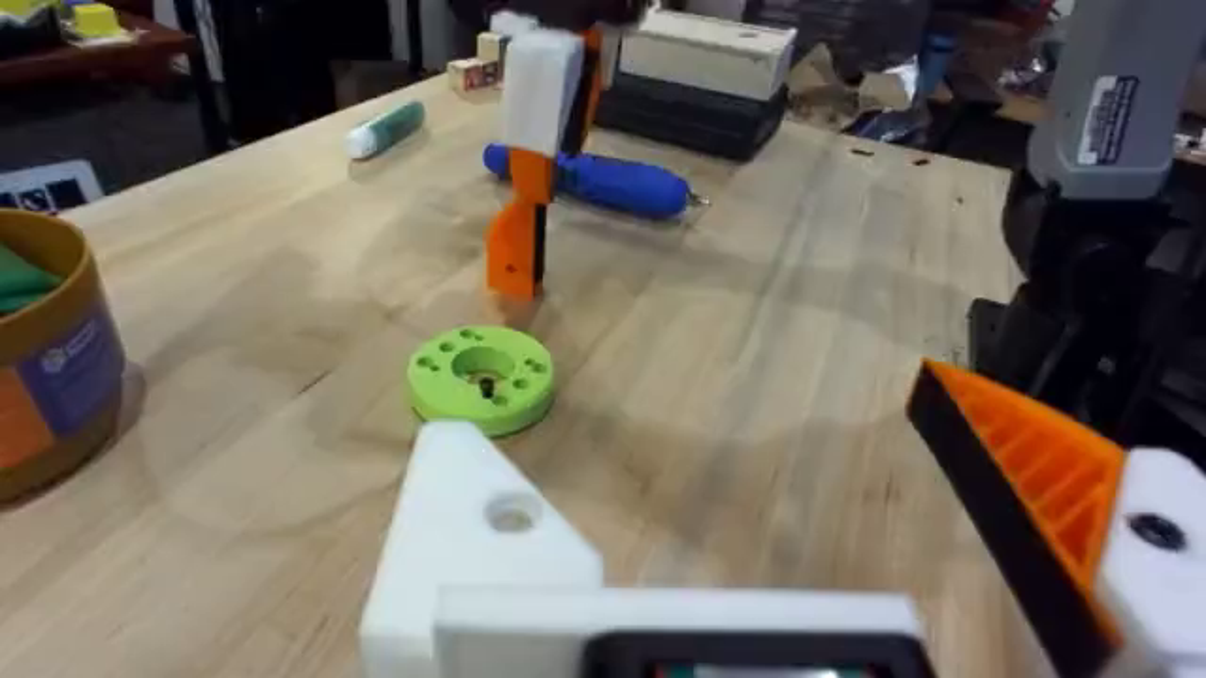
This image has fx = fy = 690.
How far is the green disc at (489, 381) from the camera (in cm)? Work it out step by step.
True size ≈ 8.3 cm
Edges: (409, 381), (553, 381)
Apparent size = 553 - 409 = 144 px
Depth = focal length · true size / apparent size = 690 · 8.3 / 144 = 39.8 cm
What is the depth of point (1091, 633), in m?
0.131
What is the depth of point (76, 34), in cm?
128.8
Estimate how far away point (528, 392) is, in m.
0.397
